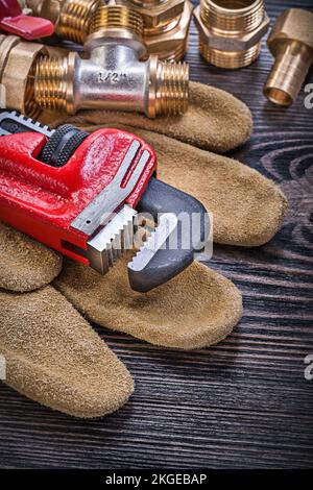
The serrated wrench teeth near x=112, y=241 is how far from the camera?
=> 39.7 cm
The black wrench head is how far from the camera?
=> 40.1 cm
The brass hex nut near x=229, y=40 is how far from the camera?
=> 46.3 cm
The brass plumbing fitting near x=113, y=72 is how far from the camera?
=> 44.1 cm
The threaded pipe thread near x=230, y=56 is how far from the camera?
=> 47.1 cm
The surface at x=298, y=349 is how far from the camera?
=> 40.3 cm
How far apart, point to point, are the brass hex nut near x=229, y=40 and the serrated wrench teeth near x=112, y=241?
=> 10.6 cm
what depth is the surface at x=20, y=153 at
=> 40.9 cm
